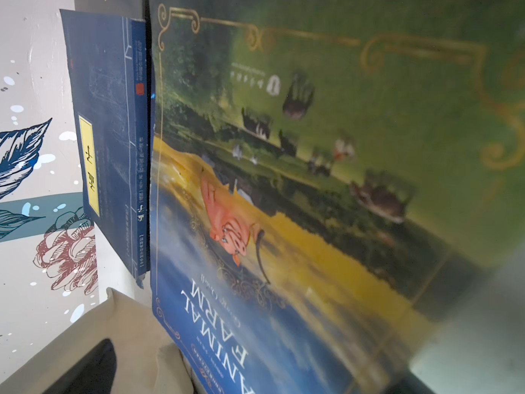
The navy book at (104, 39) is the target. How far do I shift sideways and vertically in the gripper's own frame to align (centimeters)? Left: 9.0 cm and up: 10.5 cm
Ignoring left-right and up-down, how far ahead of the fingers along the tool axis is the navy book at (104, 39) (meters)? 0.134 m
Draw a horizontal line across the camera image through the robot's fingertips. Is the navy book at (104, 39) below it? No
